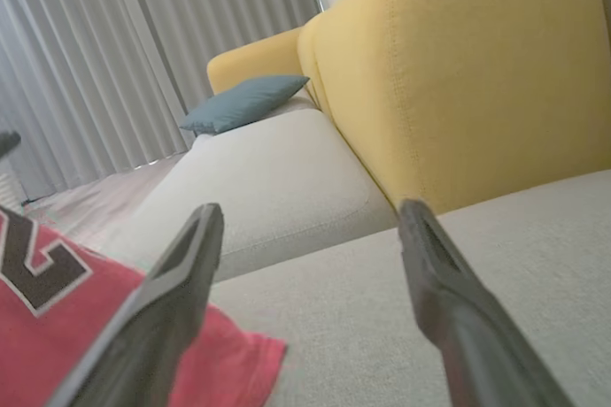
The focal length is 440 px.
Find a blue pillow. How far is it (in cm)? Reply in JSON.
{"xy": [239, 104], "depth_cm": 176.6}
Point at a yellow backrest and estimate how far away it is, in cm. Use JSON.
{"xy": [456, 56], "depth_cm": 53.8}
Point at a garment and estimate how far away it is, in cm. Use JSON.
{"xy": [15, 299], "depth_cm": 22.6}
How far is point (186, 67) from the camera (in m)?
3.695
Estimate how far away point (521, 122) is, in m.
0.562
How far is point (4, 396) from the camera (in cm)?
21.0
